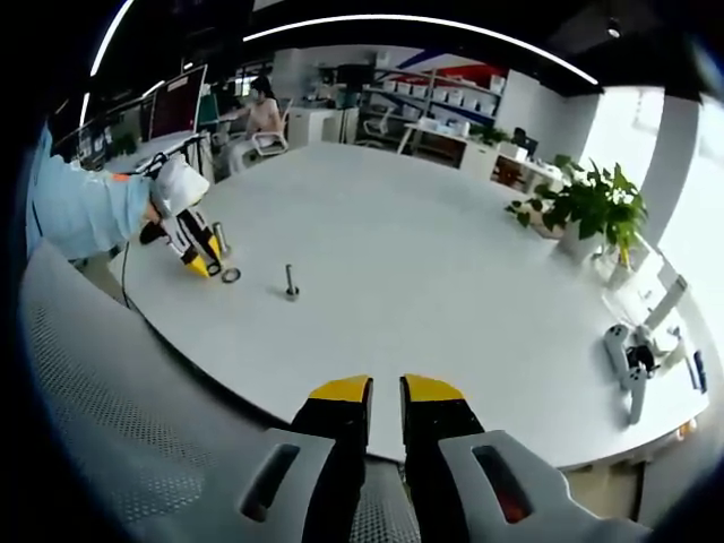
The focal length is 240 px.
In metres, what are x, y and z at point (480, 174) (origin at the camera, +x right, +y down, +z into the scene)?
(1.290, -1.185, 2.670)

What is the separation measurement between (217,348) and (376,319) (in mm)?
225

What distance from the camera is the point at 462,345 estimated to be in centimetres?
31.0

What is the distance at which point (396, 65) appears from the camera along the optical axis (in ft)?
13.71

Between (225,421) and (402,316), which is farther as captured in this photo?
(402,316)

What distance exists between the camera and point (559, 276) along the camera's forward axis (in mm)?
489

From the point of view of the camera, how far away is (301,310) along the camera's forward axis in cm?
31.9

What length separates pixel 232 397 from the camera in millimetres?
207

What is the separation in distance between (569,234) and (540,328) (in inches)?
19.02

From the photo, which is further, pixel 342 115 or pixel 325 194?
pixel 342 115

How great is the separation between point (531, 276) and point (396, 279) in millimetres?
328

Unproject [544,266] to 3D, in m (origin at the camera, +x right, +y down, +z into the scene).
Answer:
(0.433, -0.004, 0.512)

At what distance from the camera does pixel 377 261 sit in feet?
1.39

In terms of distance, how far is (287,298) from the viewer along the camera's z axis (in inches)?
13.08

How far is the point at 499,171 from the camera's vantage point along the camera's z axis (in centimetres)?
330.4

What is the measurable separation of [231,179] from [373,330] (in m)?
0.72

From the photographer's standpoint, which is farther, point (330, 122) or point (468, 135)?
point (330, 122)
